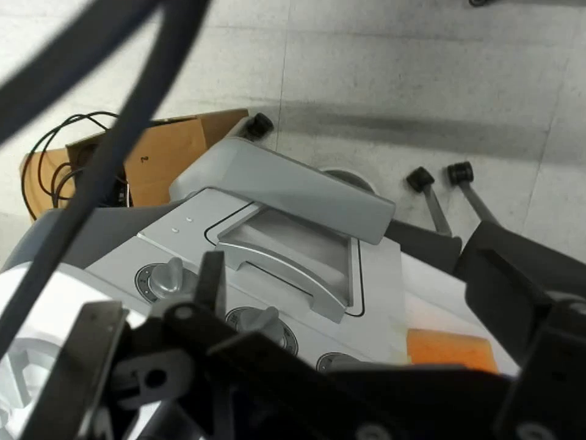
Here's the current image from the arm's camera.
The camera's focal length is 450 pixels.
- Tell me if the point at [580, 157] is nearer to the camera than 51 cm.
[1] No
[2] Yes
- [1] No
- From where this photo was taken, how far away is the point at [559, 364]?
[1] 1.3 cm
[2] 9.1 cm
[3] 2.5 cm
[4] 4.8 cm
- [2] 9.1 cm
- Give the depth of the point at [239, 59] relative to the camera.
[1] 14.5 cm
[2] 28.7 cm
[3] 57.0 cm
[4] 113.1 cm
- [4] 113.1 cm
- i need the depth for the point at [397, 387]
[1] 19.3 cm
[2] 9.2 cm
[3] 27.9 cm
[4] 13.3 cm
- [2] 9.2 cm
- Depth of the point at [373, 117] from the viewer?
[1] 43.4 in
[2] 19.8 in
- [1] 43.4 in
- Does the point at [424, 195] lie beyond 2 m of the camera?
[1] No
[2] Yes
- [1] No
